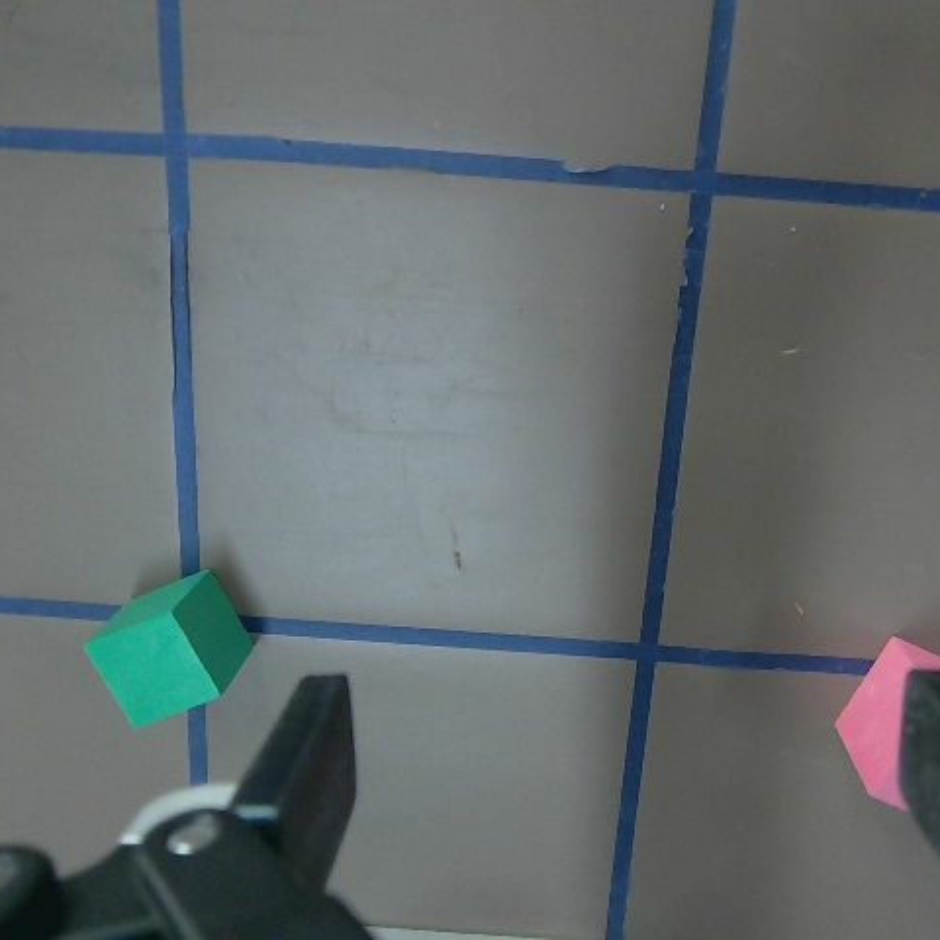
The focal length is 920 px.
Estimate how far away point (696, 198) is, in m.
0.415
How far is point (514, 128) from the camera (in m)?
0.407
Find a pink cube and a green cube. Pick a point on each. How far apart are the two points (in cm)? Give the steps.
Pink cube: at (868, 725), depth ≈ 45.7 cm
Green cube: at (167, 655), depth ≈ 42.9 cm
Gap across the image ≈ 34.1 cm
Depth gap = 45.7 - 42.9 = 2.8 cm
Straight-line distance = sqrt(gap across the image^2 + depth gap^2) = sqrt(34.1^2 + 2.8^2) = 34.2 cm
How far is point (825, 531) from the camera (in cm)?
46.1
